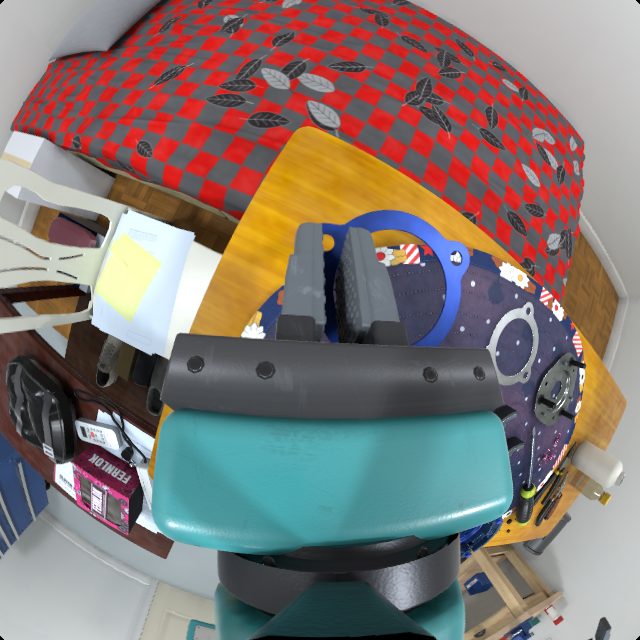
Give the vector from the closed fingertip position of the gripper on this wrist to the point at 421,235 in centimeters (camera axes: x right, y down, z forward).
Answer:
(5.2, -1.6, 1.1)

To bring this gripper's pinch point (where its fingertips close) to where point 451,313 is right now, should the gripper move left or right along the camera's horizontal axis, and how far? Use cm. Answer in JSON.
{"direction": "right", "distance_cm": 7.4}

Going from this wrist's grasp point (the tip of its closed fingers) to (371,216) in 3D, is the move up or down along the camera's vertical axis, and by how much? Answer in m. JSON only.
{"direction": "up", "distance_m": 0.024}

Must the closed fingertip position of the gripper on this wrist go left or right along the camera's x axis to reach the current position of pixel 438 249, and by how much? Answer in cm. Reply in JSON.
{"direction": "right", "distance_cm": 6.3}

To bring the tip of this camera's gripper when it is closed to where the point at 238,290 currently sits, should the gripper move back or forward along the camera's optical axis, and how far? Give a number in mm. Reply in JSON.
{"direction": "forward", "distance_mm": 88}

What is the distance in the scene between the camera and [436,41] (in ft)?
1.536

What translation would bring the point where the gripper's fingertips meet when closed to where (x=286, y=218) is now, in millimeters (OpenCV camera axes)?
(-32, -53, 85)

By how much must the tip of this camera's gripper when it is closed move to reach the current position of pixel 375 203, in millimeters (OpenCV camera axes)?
(44, -71, 91)

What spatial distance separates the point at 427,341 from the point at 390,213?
0.249ft

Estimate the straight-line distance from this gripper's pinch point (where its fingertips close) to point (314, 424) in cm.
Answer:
8.8

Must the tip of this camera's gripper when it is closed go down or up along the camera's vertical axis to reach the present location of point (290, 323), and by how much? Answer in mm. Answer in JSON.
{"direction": "down", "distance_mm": 32}

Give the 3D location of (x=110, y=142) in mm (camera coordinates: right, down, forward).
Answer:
(-528, -447, 431)

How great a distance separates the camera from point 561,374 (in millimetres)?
265

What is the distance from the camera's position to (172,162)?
1.520 ft

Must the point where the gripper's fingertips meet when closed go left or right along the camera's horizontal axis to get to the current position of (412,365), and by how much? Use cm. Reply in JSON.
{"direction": "right", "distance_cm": 2.0}

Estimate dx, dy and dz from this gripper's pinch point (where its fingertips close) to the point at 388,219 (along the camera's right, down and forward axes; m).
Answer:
(0.032, -0.023, 0.008)

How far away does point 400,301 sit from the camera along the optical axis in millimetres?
228

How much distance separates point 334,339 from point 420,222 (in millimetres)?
81

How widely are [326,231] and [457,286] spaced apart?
83mm

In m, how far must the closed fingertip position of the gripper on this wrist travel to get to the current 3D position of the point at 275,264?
0.099
